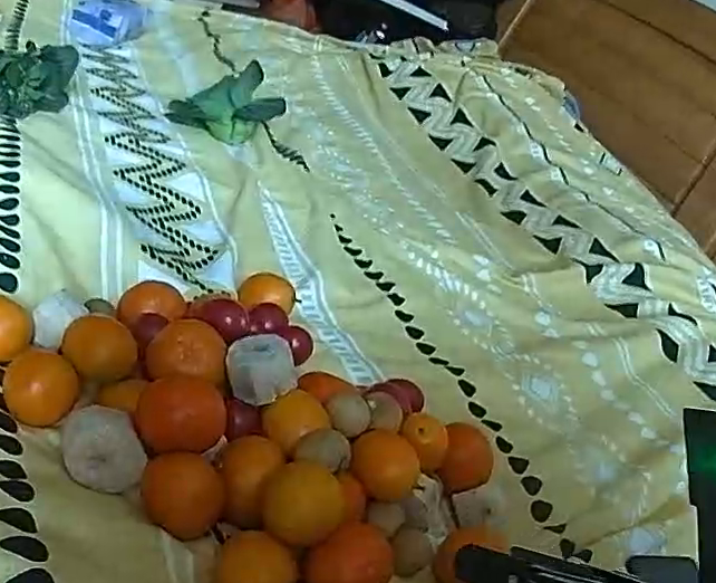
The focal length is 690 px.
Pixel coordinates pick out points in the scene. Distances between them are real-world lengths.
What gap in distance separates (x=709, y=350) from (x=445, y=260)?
316 mm

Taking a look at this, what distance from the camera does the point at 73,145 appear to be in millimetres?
565

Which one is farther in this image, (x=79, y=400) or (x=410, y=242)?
(x=410, y=242)

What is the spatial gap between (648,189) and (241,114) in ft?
2.589

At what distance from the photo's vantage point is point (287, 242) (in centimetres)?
57.5

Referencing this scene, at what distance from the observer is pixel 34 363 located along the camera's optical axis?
29.7cm

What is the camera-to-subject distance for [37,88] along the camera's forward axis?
583 millimetres

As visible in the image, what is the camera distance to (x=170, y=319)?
0.366m

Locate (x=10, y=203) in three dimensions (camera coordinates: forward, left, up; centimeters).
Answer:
(42.5, 23.1, 6.8)

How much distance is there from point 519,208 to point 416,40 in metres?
0.682

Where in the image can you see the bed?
(541, 276)

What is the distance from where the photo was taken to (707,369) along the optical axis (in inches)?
26.14

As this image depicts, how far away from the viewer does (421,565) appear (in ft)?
1.112

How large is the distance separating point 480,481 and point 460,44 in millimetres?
1199

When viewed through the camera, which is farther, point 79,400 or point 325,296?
point 325,296

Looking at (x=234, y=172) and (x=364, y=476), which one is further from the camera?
(x=234, y=172)

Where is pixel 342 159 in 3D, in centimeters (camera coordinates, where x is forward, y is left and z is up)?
(85.5, 1.3, 16.5)

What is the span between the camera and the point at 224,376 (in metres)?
0.337
